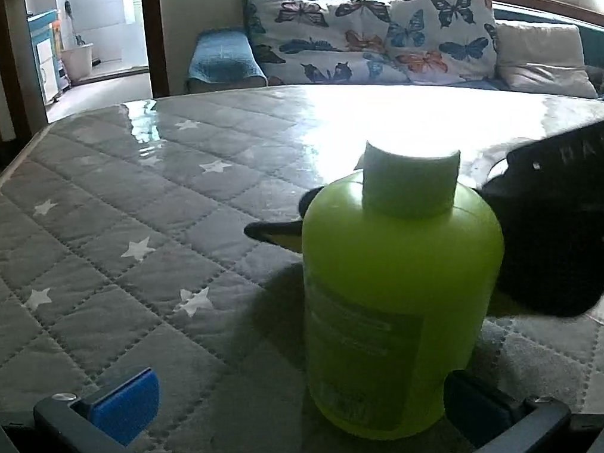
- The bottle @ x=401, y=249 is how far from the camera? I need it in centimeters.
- Maybe 11.3cm.
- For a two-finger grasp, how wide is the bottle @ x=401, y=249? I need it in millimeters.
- Something like 56mm.
